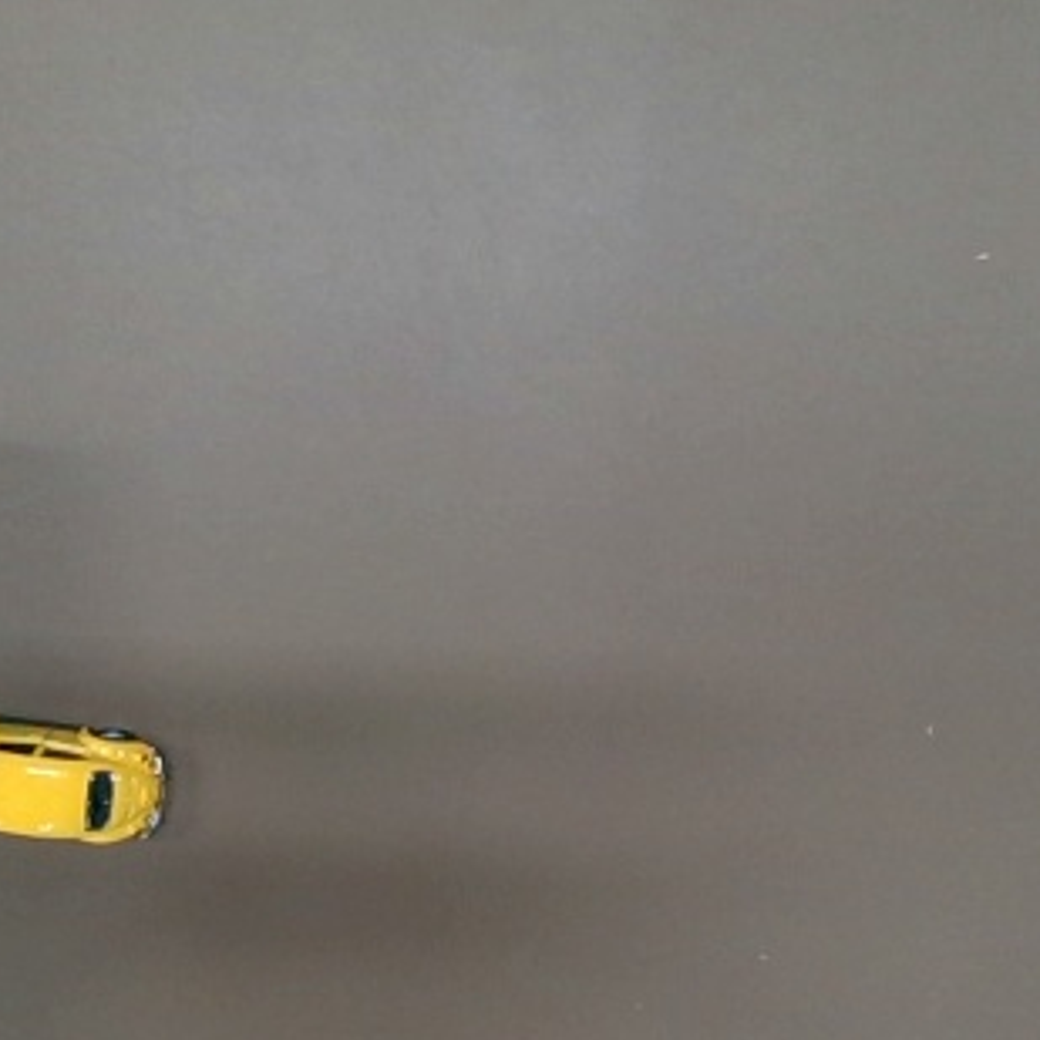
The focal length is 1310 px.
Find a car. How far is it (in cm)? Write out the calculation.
Location: (31, 779)
Opposite edges: (28, 835), (43, 725)
Size in pixels = √((43 − 28)² + (835 − 725)²) = 111 px
True size ≈ 4.6 cm
Depth = focal length × true size ÷ size in pixels = 1310 × 4.6 ÷ 111 = 54.3 cm
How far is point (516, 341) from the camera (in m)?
0.529
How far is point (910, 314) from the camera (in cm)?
52.2
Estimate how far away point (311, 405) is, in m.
0.537
